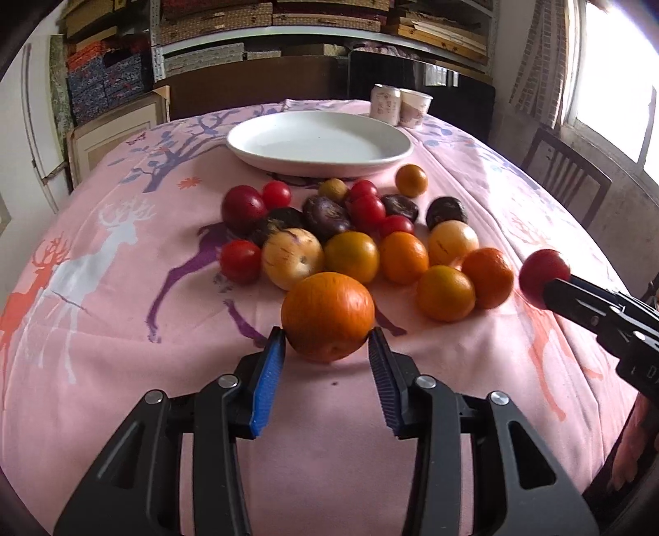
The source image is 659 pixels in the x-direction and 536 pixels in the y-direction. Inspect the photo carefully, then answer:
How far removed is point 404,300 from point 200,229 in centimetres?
18.4

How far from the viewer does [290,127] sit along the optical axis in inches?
14.72

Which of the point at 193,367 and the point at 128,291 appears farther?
the point at 128,291

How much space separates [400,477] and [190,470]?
0.107 m

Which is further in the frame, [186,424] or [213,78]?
[213,78]

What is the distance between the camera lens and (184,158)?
0.322 m

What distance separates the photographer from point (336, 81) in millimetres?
976

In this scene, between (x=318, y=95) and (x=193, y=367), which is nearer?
(x=193, y=367)

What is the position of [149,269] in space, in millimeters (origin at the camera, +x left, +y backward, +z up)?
(149, -176, 2)

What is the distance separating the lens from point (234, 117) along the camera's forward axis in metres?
0.470

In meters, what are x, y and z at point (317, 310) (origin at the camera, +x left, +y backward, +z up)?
(0.004, -0.108, -0.016)

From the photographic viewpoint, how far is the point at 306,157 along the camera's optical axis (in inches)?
12.05

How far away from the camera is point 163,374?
12.1 centimetres

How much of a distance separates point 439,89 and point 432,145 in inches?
40.55

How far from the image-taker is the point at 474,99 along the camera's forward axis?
1032 mm

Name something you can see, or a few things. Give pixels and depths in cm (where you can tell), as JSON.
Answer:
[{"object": "big orange", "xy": [327, 315], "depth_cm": 10.6}, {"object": "wooden chair", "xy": [566, 177]}, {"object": "empty white plate", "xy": [319, 142], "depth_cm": 35.0}, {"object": "plum", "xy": [543, 275], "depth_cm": 10.9}]

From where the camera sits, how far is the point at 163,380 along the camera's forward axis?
119mm

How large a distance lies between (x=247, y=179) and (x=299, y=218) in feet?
0.402
